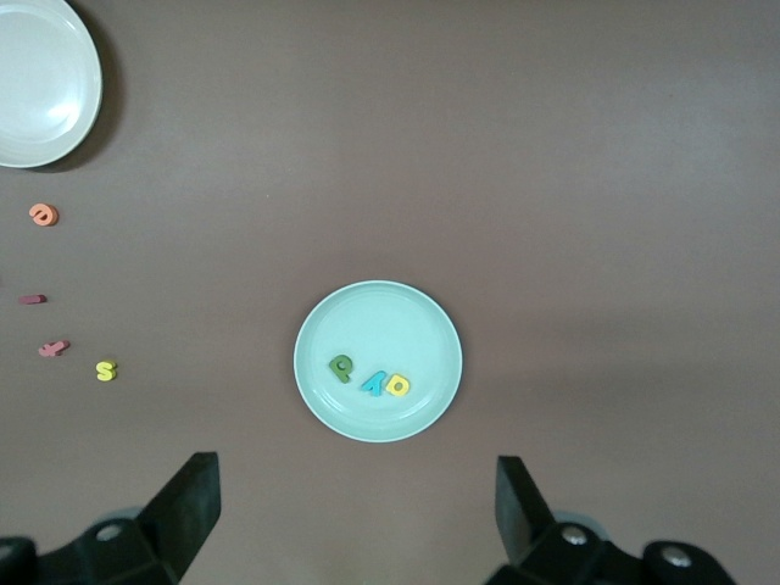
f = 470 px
Question: Can you estimate how wide the blue plate at [378, 362] actually is, in cm? Number only.
Answer: 19.8

Question: For the log: distance between the cream-white plate at [50, 63] and the blue plate at [378, 362], in cm? Number only.
Answer: 50.3

Question: What distance is the cream-white plate at [50, 63] from the camera at, in cm? Number only.
Answer: 52.4

Question: Need depth of the blue plate at [378, 362] from the camera. (Unit: cm) Number only.
Answer: 57.6

